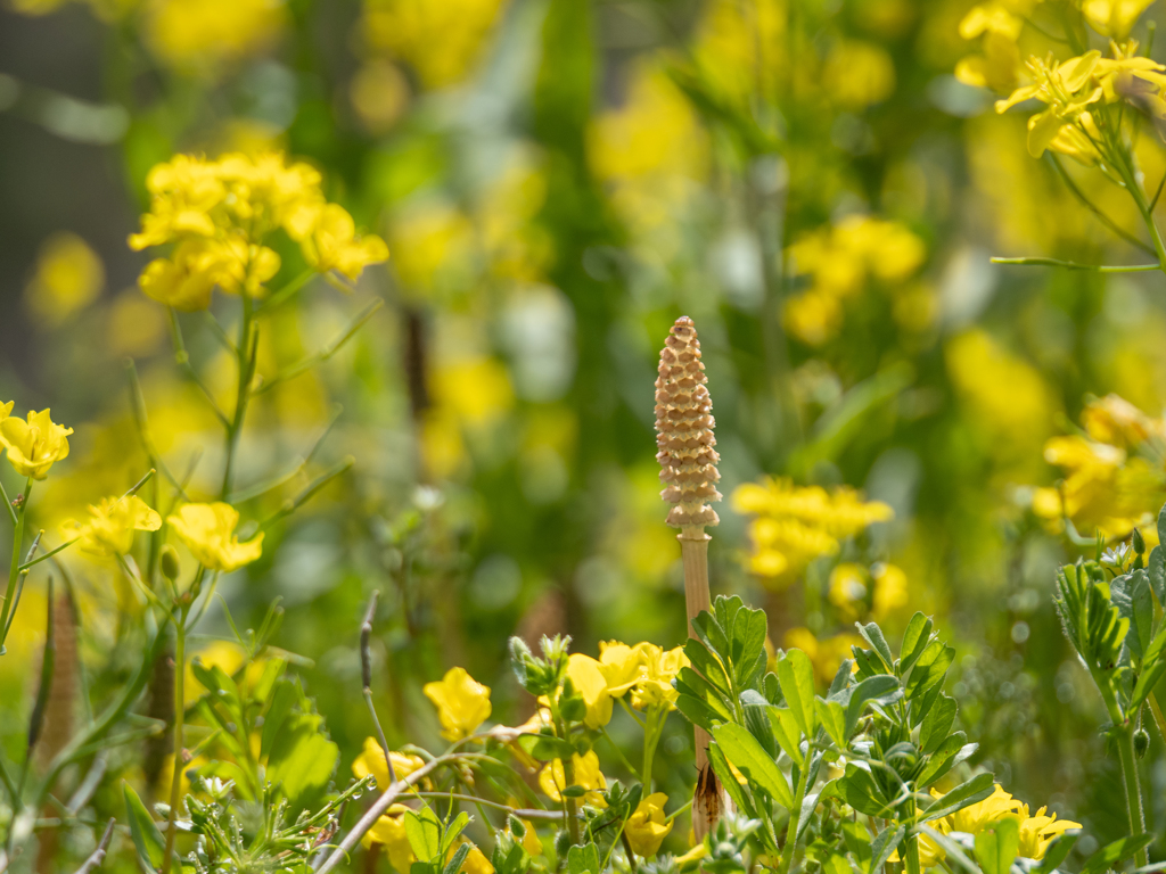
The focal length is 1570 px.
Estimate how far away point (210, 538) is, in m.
0.377
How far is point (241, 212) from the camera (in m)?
0.480
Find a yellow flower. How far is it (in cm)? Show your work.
Location: (112, 526)
Opposite edges: (66, 539), (156, 513)
Span in the image = √((156 - 66)² + (539 - 513)²) = 94 px
Actual span ≈ 2.3 cm
Depth = focal length · actual span / span in the image = 1570 · 2.3 / 94 = 38.4 cm
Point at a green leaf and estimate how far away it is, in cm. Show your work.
Location: (754, 763)
Opposite edges: (720, 726), (791, 806)
Span in the image = √((791 - 720)² + (806 - 726)²) = 107 px
Actual span ≈ 2.4 cm
Depth = focal length · actual span / span in the image = 1570 · 2.4 / 107 = 35.2 cm
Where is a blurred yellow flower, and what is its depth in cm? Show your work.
Location: (798, 525)
Opposite edges: (748, 535), (887, 505)
Span in the image = √((887 - 748)² + (535 - 505)²) = 142 px
Actual span ≈ 4.7 cm
Depth = focal length · actual span / span in the image = 1570 · 4.7 / 142 = 52.0 cm
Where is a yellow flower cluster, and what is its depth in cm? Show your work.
Location: (241, 228)
Opposite edges: (130, 239), (377, 237)
Span in the image = √((377 - 130)² + (239 - 237)²) = 247 px
Actual span ≈ 7.6 cm
Depth = focal length · actual span / span in the image = 1570 · 7.6 / 247 = 48.3 cm
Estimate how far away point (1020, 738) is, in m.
0.490
